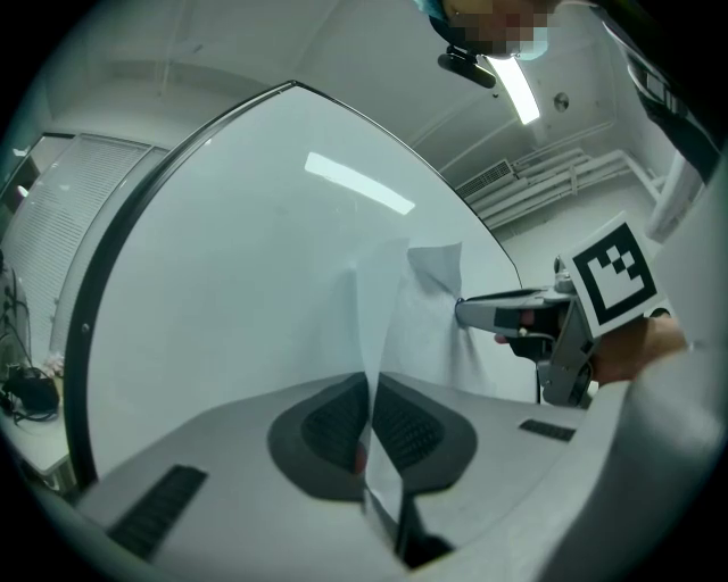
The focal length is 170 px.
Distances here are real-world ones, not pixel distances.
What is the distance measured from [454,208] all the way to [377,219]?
300 mm

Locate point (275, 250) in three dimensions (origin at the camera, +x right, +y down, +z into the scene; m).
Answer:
(-0.059, -0.026, 0.104)

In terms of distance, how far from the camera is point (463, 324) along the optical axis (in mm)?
208

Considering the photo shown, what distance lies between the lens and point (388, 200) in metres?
0.20

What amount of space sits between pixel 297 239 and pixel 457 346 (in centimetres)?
20.2

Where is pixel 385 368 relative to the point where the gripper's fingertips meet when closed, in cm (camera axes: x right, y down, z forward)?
(0.8, 0.9, 1.9)

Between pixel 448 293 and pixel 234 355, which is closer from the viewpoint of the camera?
pixel 234 355

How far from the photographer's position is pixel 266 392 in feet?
0.25

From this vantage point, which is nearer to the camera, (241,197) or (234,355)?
(234,355)

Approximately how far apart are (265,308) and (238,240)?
4.8 cm

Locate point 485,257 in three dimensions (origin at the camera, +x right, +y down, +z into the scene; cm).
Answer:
(30.8, -8.4, 38.7)

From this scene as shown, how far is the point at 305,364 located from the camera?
93 mm

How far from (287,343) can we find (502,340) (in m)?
0.23

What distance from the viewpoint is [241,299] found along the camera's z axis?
0.08 meters

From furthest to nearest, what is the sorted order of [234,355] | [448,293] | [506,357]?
1. [506,357]
2. [448,293]
3. [234,355]

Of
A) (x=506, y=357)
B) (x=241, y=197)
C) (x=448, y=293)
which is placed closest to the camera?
(x=241, y=197)

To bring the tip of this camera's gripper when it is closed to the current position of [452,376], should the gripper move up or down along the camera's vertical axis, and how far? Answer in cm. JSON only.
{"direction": "down", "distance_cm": 4.1}

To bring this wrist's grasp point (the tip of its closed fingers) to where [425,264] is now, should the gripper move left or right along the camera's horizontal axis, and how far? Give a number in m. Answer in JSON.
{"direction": "right", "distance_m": 0.054}

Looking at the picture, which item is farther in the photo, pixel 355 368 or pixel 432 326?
pixel 432 326

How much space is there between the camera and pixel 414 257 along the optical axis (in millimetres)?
163

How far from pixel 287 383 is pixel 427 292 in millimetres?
146

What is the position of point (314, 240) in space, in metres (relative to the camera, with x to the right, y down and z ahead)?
(-0.038, -0.037, 0.124)

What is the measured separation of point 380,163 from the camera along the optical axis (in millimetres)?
231

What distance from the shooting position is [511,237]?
185.1cm

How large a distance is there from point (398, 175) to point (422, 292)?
209 millimetres

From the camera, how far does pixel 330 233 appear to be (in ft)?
0.44

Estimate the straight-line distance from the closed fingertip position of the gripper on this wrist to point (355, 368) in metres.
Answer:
0.02
